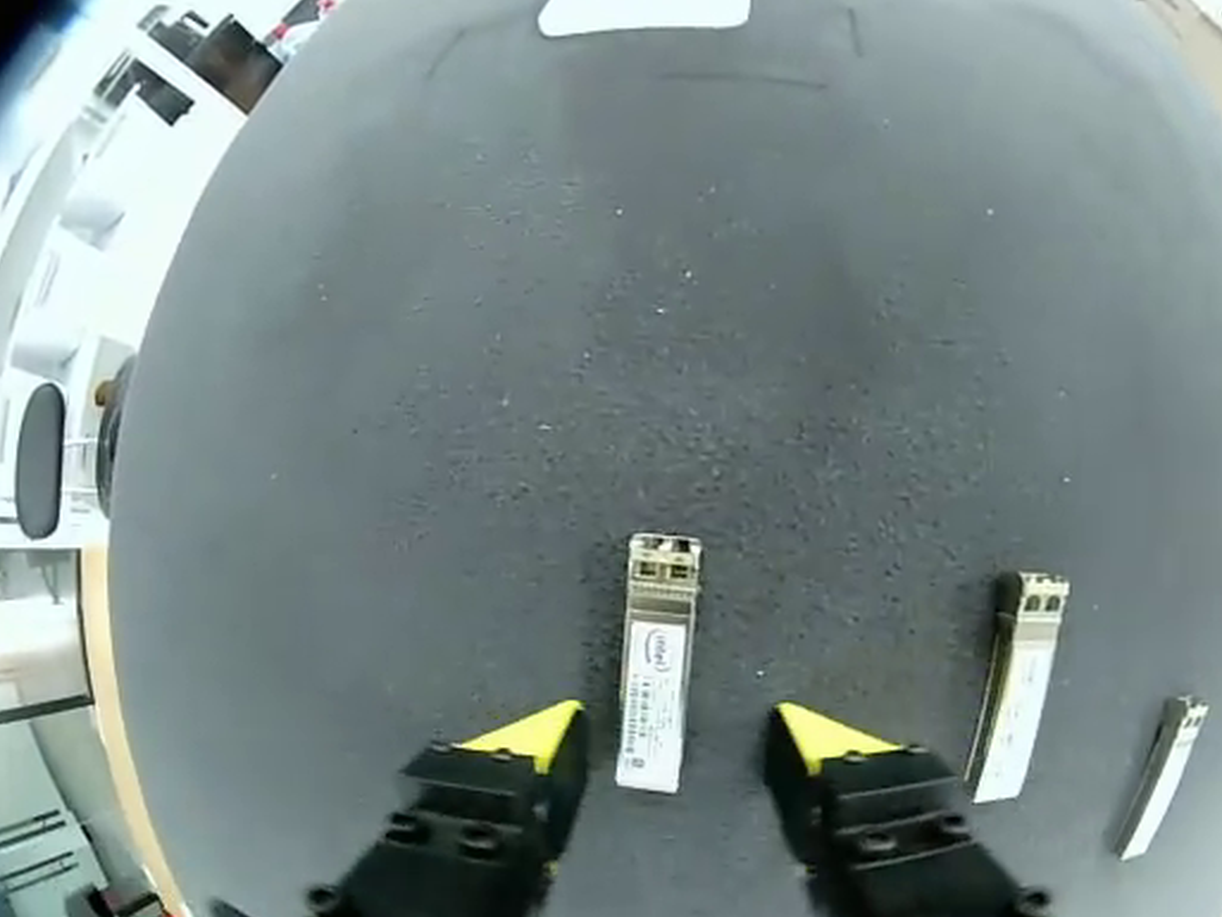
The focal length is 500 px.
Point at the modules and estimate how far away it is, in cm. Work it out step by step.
Location: (653, 696)
Edges: (623, 661), (689, 665)
Size in the image = sqrt((689 - 623)^2 + (665 - 661)^2) = 66 px
Actual size ≈ 1.4 cm
Distance = focal length * actual size / size in the image = 500 * 1.4 / 66 = 10.6 cm
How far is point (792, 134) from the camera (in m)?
0.109
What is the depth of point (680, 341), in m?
0.109
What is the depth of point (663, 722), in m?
0.101
